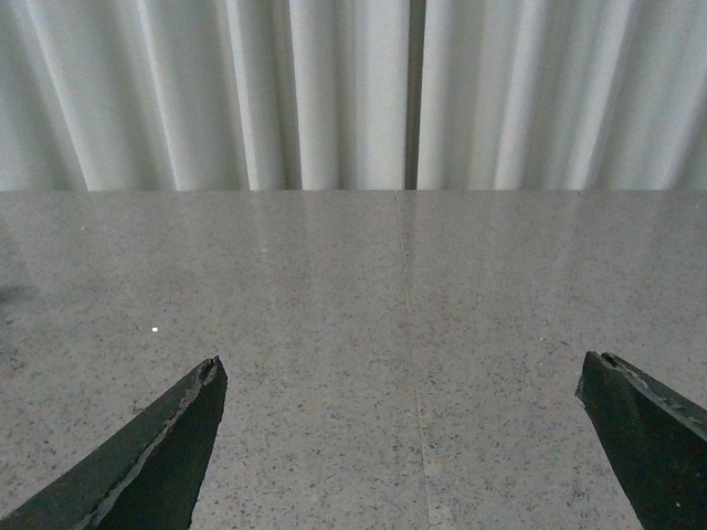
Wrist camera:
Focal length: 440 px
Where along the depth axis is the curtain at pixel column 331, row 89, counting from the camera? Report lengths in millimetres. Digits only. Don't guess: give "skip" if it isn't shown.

616

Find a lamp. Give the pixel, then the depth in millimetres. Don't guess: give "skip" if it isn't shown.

skip

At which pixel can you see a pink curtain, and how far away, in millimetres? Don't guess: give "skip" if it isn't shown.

skip

